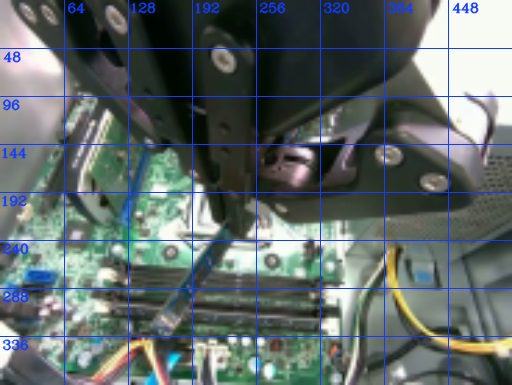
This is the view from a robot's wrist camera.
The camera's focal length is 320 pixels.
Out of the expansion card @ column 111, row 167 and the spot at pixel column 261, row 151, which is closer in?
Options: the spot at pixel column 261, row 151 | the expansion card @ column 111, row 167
the spot at pixel column 261, row 151
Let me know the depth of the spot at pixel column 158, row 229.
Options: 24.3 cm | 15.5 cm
24.3 cm
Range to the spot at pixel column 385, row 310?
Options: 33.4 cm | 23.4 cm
23.4 cm
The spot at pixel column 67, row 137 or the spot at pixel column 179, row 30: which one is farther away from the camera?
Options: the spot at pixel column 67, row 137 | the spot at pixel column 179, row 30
the spot at pixel column 67, row 137
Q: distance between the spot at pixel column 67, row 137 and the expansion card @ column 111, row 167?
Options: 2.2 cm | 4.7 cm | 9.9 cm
9.9 cm
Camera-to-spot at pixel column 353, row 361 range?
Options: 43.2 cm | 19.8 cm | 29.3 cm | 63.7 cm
19.8 cm
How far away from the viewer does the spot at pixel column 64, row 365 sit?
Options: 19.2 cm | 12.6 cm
19.2 cm
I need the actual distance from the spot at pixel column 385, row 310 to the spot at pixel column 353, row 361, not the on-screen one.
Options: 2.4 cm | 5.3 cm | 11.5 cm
5.3 cm
